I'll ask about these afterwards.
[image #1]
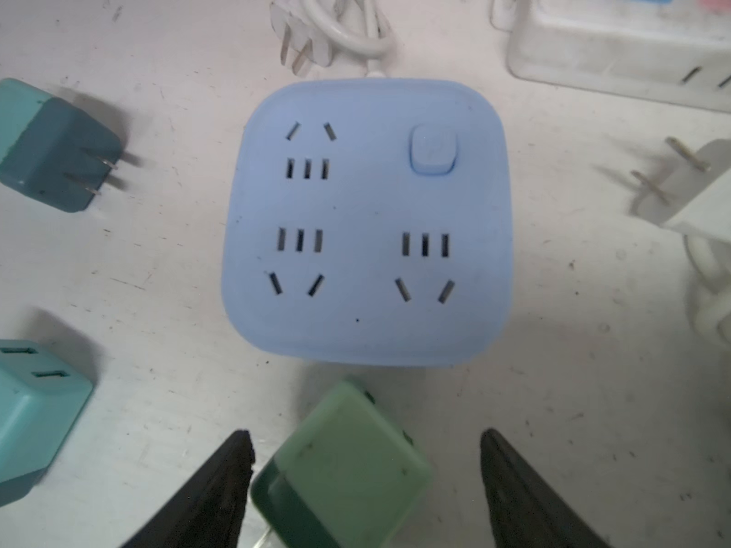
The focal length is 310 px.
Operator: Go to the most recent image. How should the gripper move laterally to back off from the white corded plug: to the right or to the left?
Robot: Left.
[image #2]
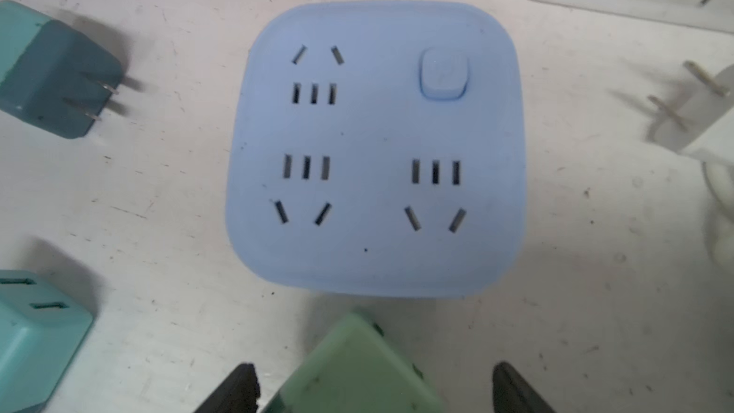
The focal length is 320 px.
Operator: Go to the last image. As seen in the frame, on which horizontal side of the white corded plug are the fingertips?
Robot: Left.
